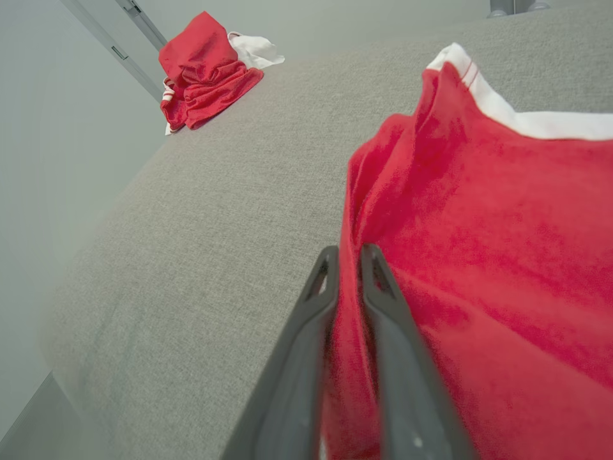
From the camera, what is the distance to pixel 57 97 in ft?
2.44

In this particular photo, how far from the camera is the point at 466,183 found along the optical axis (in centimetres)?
14.5

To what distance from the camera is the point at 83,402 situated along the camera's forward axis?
0.895ft

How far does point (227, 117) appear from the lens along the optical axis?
425mm

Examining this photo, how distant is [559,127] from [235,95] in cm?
40.8

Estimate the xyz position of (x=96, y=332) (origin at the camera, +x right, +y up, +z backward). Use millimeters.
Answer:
(-193, -95, -308)

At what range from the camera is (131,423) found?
0.23 metres

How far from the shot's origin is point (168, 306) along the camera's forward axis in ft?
0.86

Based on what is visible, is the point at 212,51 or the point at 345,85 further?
the point at 212,51

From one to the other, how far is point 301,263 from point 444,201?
10.1 centimetres

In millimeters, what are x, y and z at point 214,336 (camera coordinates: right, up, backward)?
(-61, -72, -220)

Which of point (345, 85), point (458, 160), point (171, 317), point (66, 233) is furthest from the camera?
point (66, 233)

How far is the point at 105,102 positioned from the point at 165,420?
0.84 m

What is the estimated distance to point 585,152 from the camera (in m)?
0.13

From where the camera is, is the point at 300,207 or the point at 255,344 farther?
the point at 300,207

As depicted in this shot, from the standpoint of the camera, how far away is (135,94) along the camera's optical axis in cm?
85.0

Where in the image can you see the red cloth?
(537, 256)

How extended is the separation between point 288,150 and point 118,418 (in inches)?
9.81
